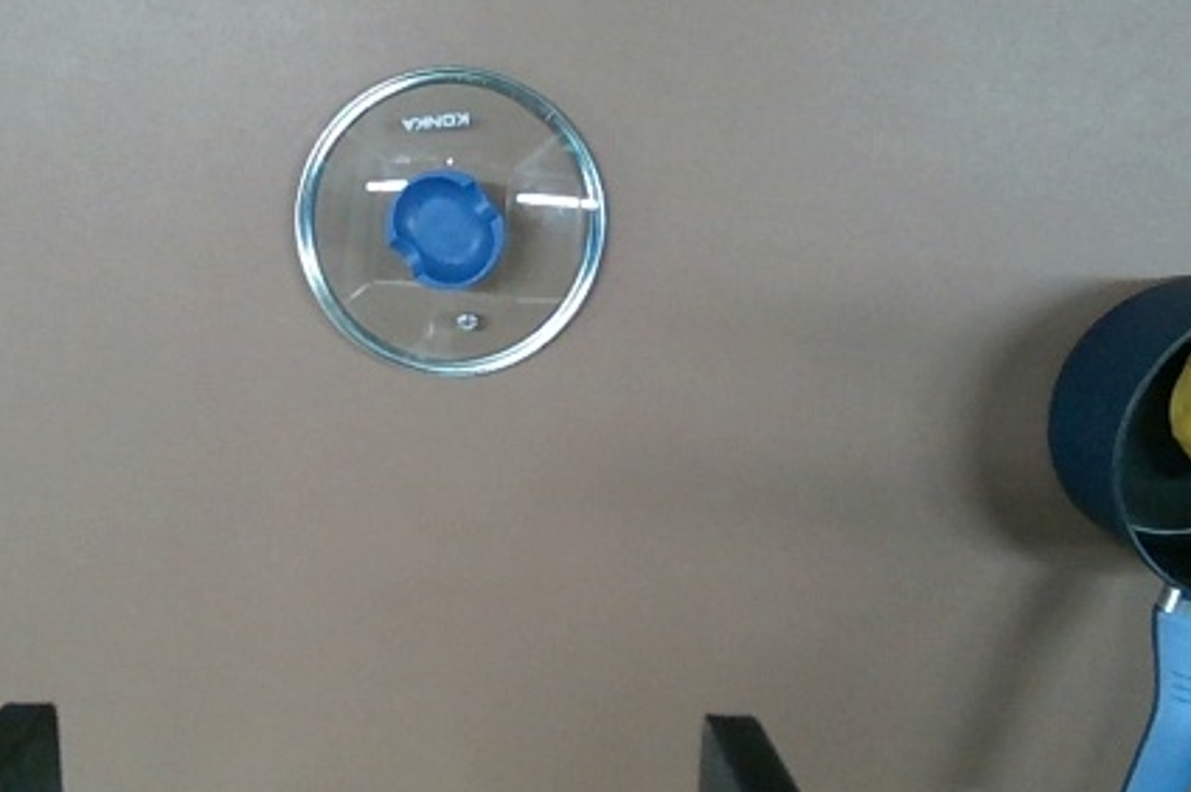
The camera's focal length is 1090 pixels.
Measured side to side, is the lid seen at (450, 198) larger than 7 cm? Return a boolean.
true
